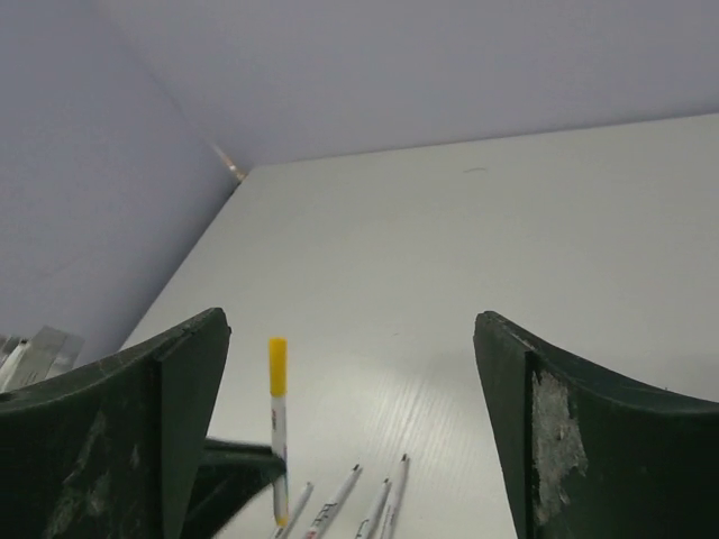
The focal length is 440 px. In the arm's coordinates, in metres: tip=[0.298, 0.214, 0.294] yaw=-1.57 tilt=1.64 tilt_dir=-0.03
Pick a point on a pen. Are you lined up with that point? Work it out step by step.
Pen: pixel (326, 515)
Where the gripper would land if lowered vertically: (521, 521)
Offset right in the picture ≈ -0.168 m
Offset up in the picture ≈ 0.019 m
Picture right, in the arm's axes = (cos(yaw), sin(yaw)) = (cos(-1.57), sin(-1.57)) = (0.001, -1.000)
Picture up, in the arm's axes = (-sin(yaw), cos(yaw)) = (1.000, 0.001)
Move = offset right × picture right + offset up × picture up = -0.168 × (0.001, -1.000) + 0.019 × (1.000, 0.001) = (0.019, 0.168) m
New position = tip + move = (0.298, 0.214) + (0.019, 0.168) = (0.317, 0.382) m
Length of the move = √(0.019² + 0.168²) = 0.169 m
Lined up (within 0.02 m)? 0.169 ≥ 0.02, so no
